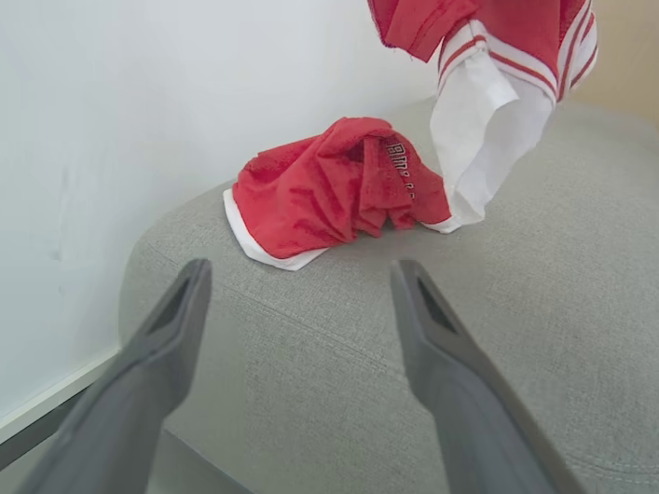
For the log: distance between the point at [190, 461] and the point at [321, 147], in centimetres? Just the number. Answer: 45.0
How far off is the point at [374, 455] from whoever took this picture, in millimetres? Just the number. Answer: 346
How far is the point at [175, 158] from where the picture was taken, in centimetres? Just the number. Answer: 64.6
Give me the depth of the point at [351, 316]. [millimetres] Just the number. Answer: 373
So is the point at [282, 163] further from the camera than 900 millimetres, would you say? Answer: nope
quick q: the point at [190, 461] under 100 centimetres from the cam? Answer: yep
